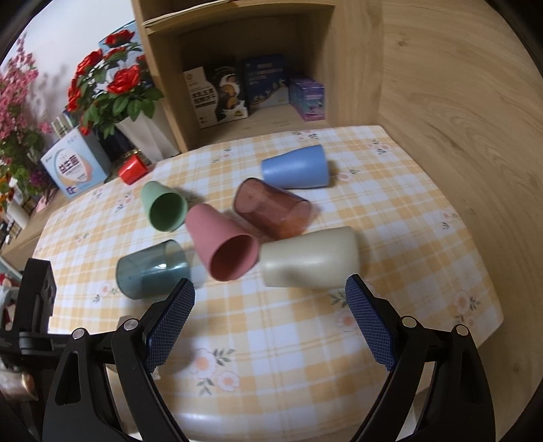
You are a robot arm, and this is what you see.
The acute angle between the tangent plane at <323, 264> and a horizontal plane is 39 degrees.
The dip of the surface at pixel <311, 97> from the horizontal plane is 90 degrees.
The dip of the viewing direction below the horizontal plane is 50 degrees.
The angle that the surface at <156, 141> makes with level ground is 80 degrees.
